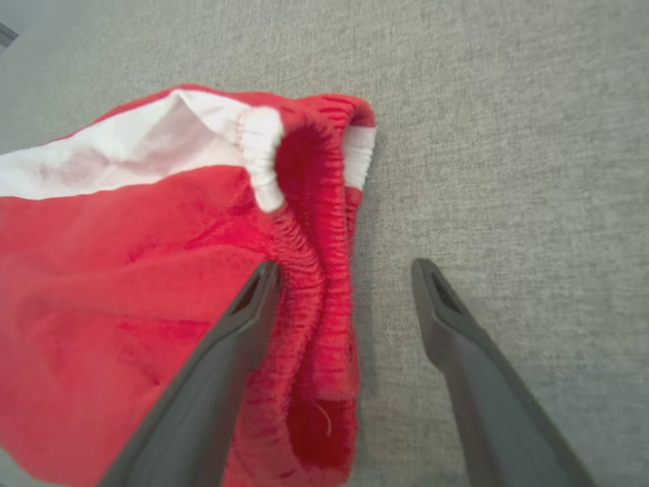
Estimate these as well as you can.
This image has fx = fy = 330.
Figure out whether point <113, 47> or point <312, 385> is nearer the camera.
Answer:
point <312, 385>
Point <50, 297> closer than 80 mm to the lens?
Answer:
no
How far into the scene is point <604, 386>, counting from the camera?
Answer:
81 mm
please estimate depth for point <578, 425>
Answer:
82 mm
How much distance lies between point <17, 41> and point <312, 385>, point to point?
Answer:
519 mm
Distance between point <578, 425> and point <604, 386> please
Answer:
12 mm
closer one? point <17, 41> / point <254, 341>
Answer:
point <254, 341>
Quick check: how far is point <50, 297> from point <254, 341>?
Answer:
119 mm
